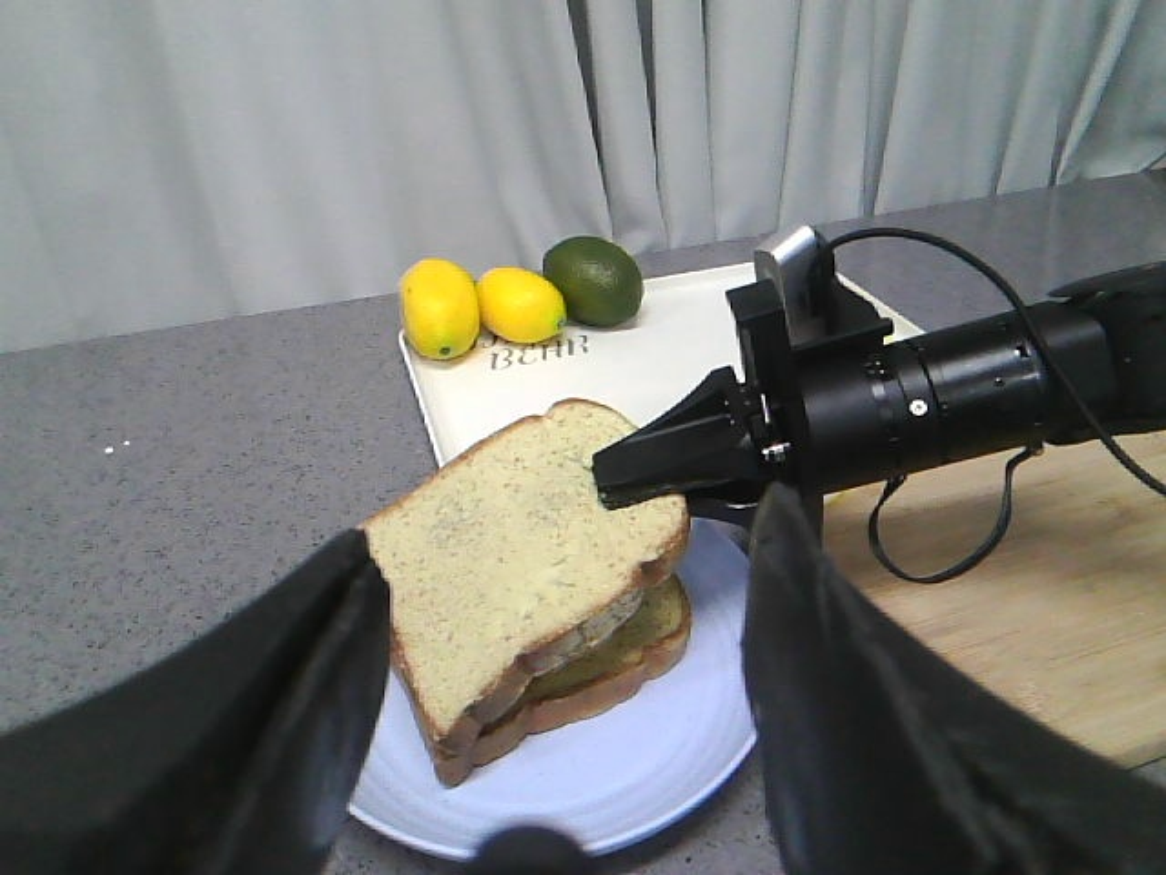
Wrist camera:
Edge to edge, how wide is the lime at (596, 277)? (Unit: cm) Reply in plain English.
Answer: The span of the lime at (596, 277) from edge to edge is 6.2 cm.
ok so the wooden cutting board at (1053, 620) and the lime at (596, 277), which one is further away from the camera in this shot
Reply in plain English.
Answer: Seen from the camera, of the wooden cutting board at (1053, 620) and the lime at (596, 277) the further one is the lime.
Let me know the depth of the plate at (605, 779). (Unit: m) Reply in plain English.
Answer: Relative to the camera, the plate at (605, 779) sits at a depth of 0.377 m.
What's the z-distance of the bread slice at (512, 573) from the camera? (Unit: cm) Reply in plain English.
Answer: From the viewpoint of this photo, the bread slice at (512, 573) is 36.6 cm away.
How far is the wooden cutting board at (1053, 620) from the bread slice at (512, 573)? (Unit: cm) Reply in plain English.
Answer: The vector from the wooden cutting board at (1053, 620) to the bread slice at (512, 573) has a length of 25.7 cm.
